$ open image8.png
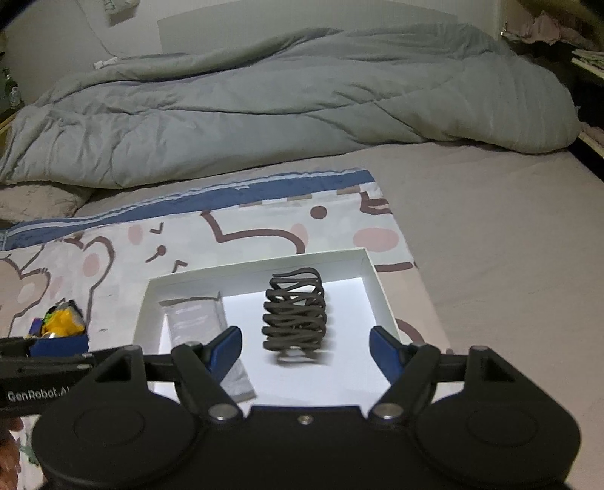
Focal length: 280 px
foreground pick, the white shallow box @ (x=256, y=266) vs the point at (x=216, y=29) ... the white shallow box @ (x=256, y=266)
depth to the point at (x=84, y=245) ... 396 mm
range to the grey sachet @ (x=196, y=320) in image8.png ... 298 mm
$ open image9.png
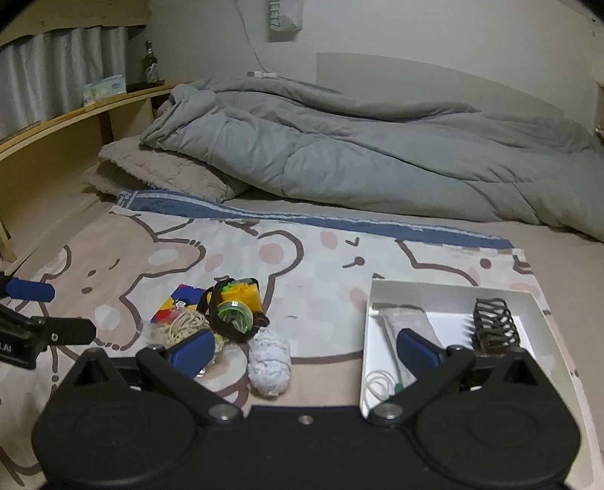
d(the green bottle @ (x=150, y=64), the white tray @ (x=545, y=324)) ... 1552 mm
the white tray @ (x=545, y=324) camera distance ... 283 mm
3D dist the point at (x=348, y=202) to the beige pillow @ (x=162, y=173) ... 465 mm
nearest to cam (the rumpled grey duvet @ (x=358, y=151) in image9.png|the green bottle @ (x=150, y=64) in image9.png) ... the rumpled grey duvet
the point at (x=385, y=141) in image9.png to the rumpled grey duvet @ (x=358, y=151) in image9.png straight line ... 80 mm
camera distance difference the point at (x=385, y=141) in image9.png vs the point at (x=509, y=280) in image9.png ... 243 mm
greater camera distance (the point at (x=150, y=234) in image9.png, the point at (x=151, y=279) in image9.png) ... the point at (x=150, y=234) in image9.png
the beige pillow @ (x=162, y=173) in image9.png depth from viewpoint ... 606 mm
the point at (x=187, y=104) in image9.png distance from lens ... 590 mm
